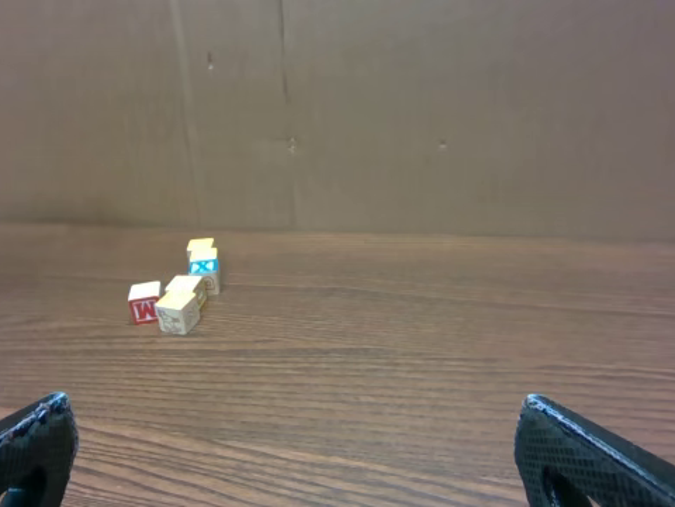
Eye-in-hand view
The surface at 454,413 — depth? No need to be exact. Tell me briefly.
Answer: I'd estimate 13 inches.
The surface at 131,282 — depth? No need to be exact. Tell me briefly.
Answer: I'd estimate 21 inches.
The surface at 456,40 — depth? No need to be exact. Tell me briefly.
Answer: I'd estimate 21 inches.
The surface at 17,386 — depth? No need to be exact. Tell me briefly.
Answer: I'd estimate 14 inches.
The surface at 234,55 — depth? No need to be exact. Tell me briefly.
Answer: I'd estimate 22 inches.
